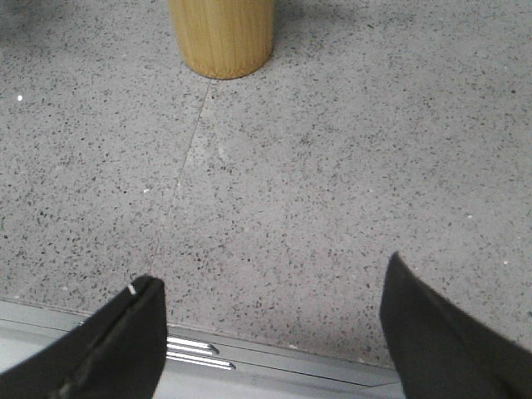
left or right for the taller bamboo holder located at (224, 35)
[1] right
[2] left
[2] left

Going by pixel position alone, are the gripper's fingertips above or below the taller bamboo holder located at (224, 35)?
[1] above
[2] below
[2] below

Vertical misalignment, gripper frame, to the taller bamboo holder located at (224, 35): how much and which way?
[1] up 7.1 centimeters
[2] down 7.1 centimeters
[1] up 7.1 centimeters

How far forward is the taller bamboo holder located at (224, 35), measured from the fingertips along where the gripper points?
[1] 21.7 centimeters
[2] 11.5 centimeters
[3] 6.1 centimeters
[1] 21.7 centimeters

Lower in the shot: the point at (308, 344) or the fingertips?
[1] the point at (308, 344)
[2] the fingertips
[1] the point at (308, 344)

